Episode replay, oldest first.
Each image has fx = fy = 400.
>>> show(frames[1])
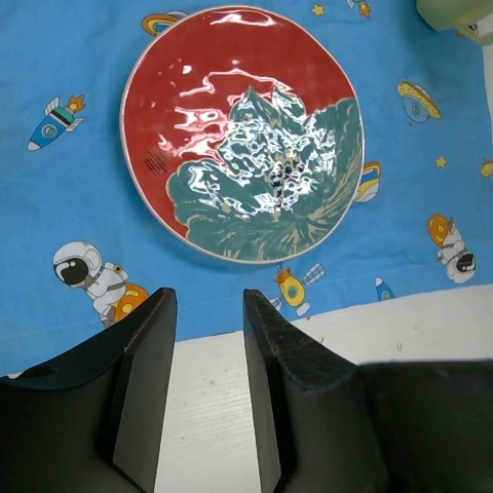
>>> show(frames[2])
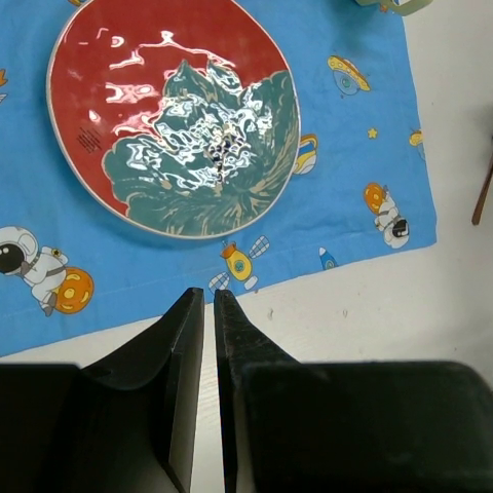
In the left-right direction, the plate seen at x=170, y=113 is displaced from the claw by 37 millimetres to the left.
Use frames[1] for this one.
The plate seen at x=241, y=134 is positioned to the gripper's right.
